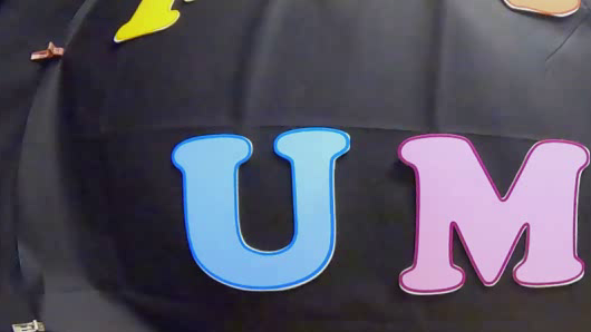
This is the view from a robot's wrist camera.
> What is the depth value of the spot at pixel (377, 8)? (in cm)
Approximately 65.1 cm.
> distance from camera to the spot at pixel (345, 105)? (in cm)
Estimated at 63.6 cm.
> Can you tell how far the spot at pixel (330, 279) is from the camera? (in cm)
Close to 60.9 cm.
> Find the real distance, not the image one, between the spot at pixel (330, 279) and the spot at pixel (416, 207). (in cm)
The distance is about 20.8 cm.
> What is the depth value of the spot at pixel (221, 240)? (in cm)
The camera is 66.6 cm from the spot at pixel (221, 240).
